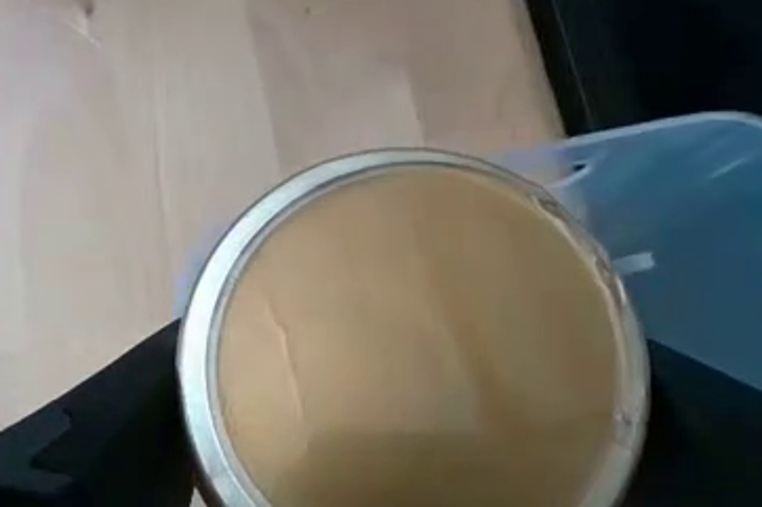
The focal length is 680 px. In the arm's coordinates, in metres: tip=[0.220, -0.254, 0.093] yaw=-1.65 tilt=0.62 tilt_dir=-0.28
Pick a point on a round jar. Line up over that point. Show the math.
Round jar: at (413, 367)
Spot straight below the gripper: (376, 355)
Offset right in the image ≈ -0.001 m
Offset up in the image ≈ -0.004 m
Image right, in the arm's axes = (cos(yaw), sin(yaw)) = (cos(-1.65), sin(-1.65)) = (-0.079, -0.997)
Image up, in the arm's axes = (-sin(yaw), cos(yaw)) = (0.997, -0.079)
Move = offset right · image right + offset up · image up = -0.001 · (-0.079, -0.997) + (-0.004) · (0.997, -0.079) = (-0.004, 0.001) m
New position = tip + move = (0.220, -0.254) + (-0.004, 0.001) = (0.216, -0.253) m
Length of the move = √((-0.004)² + 0.001²) = 0.004 m
Lined up already (within 0.02 m)? 0.004 < 0.02, so yes
